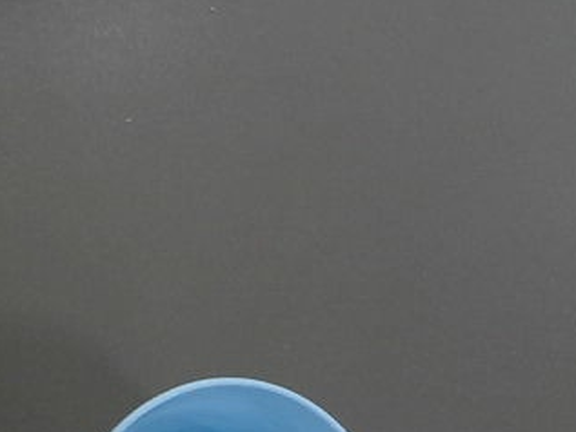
Q: please estimate depth for pixel <558, 414>
A: 325 millimeters
Q: Which has more distance from the camera: pixel <37, 265> or pixel <193, 48>?
A: pixel <193, 48>
Q: depth from camera for pixel <540, 267>
A: 343 millimeters
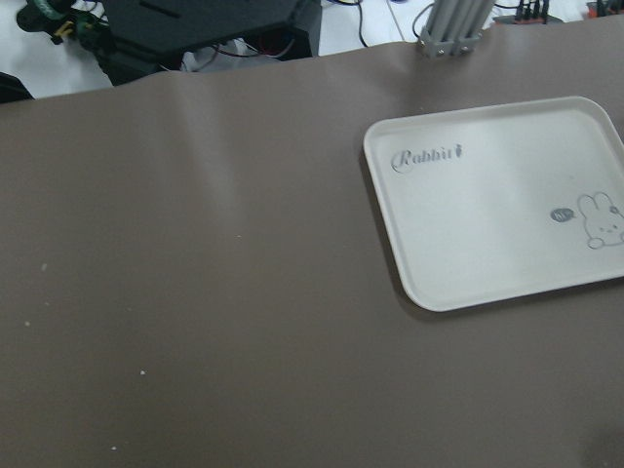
Q: please estimate depth for pixel <136, 421>
A: 395 millimeters
Q: Which has more distance from the camera: pixel <350, 173> or pixel <25, 69>?
A: pixel <25, 69>
Q: depth from camera for pixel <485, 259>
A: 475 millimeters
